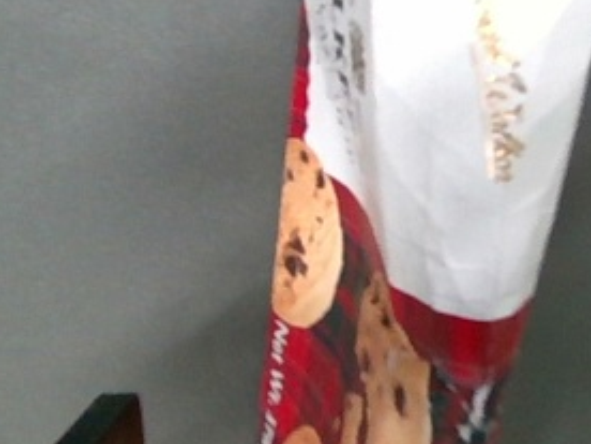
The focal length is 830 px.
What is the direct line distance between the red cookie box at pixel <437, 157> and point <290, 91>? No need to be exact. Approximately 8 cm
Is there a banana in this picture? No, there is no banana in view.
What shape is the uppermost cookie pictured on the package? It looks like a rounded oval.
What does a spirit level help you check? It helps you check whether a surface is perfectly horizontal or vertical.
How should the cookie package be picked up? Gently, without crushing it.
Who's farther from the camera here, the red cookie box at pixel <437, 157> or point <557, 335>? Point <557, 335>
